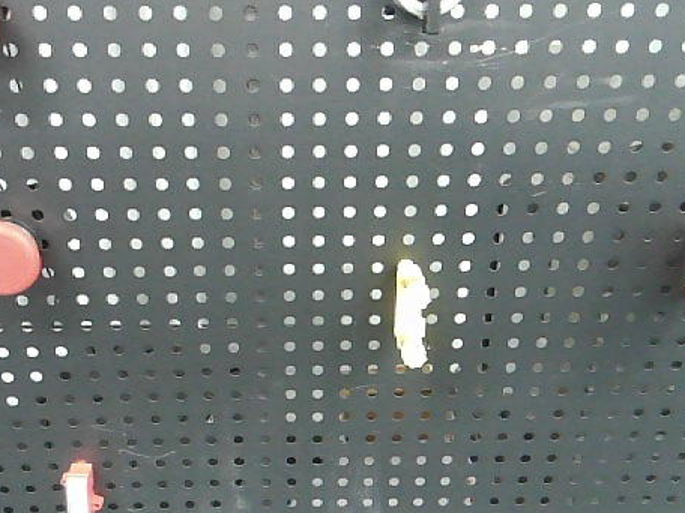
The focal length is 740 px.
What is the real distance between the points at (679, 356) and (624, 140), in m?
0.135
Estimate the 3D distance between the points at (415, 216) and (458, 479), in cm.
17.1
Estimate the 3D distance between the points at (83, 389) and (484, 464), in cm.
24.3
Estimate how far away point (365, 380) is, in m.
0.427
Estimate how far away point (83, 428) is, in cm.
43.4
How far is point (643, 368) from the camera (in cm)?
43.0
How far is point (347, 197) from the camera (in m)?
0.378
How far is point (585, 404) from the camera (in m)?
0.438
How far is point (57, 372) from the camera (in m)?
0.416
